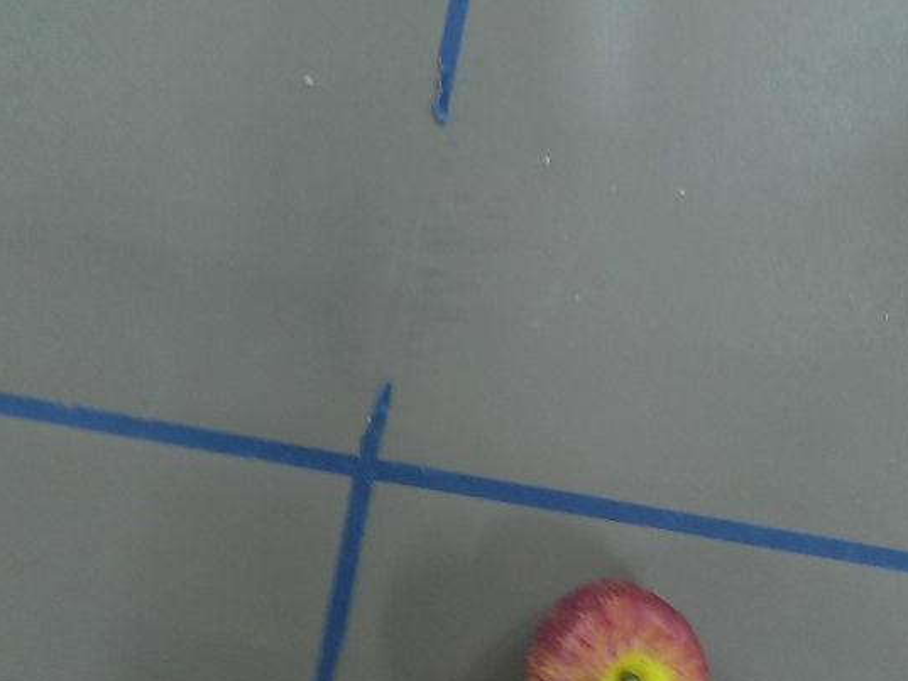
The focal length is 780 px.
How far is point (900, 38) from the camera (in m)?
0.418
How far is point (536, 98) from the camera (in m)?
0.394
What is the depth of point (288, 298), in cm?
36.9
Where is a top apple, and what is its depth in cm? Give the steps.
Pixel: (618, 678)
Endpoints: (527, 674), (706, 662)
Span in the image = sqrt((706 - 527)^2 + (674 - 662)^2) = 179 px
Actual span: about 7.1 cm
Depth = focal length * actual span / span in the image = 780 * 7.1 / 179 = 30.9 cm
